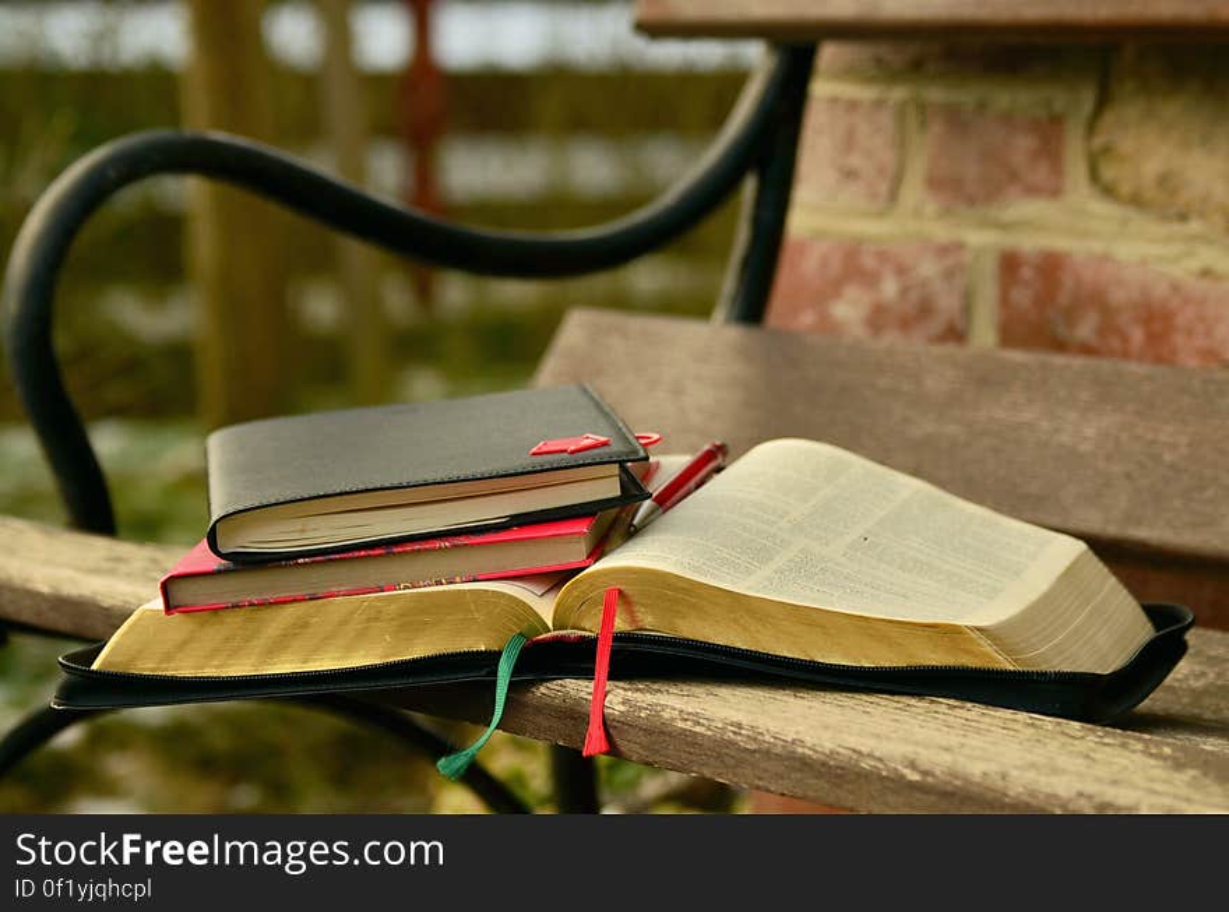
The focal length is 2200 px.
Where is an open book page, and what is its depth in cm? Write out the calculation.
Position in the image: (849, 541)
Endpoints: (606, 557), (1063, 566)
Size in pixels = sqrt((1063 - 606)^2 + (566 - 557)^2) = 457 px
Actual size ≈ 13.2 cm
Distance = focal length * actual size / size in pixels = 2200 * 13.2 / 457 = 63.5 cm
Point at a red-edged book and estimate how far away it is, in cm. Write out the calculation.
Position in the image: (384, 564)
Endpoints: (162, 594), (602, 535)
Size in pixels = sqrt((602 - 162)^2 + (594 - 535)^2) = 444 px
Actual size ≈ 12.3 cm
Distance = focal length * actual size / size in pixels = 2200 * 12.3 / 444 = 60.9 cm
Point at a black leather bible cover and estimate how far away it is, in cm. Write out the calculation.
Position in the image: (664, 662)
Endpoints: (60, 687), (1183, 654)
Size in pixels = sqrt((1183 - 60)^2 + (687 - 654)^2) = 1123 px
Actual size ≈ 30.7 cm
Distance = focal length * actual size / size in pixels = 2200 * 30.7 / 1123 = 60.1 cm
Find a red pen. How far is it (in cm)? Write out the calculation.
Position in the image: (683, 483)
Endpoints: (631, 528), (725, 446)
Size in pixels = sqrt((725 - 631)^2 + (528 - 446)^2) = 125 px
Actual size ≈ 4.0 cm
Distance = focal length * actual size / size in pixels = 2200 * 4.0 / 125 = 70.4 cm
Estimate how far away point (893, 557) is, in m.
0.633
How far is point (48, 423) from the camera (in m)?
0.771
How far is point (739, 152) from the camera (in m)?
0.946
